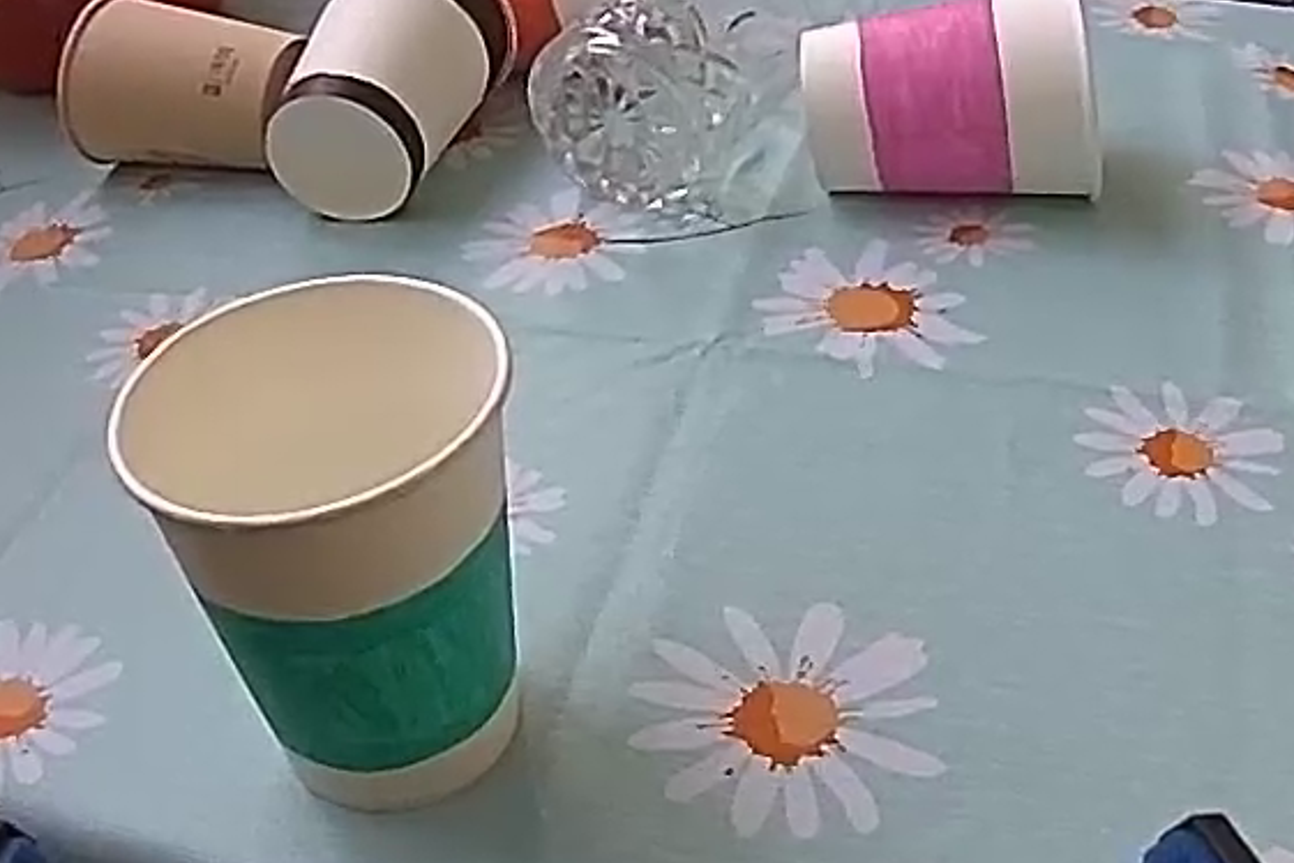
If the picture were reflected across its vertical centre line, is the black-banded cup near (x=386, y=77) then to the left or right of the brown cup near (x=167, y=77)?
A: left
B: right

A

Scanning the image from right to left, is the pink-banded cup near (x=953, y=114) passed before the green-banded paper cup near (x=354, y=541)?
A: no
B: yes

B

Which edge should a side-to-side scan start from, left or right, if the pink-banded cup near (x=953, y=114) is meant to come ahead of the brown cup near (x=167, y=77)?
A: right
B: left

A

If the brown cup near (x=167, y=77) were picked up and set down right beside the green-banded paper cup near (x=354, y=541), would it have moved mostly away from the camera or toward the camera?
A: away from the camera
B: toward the camera

B

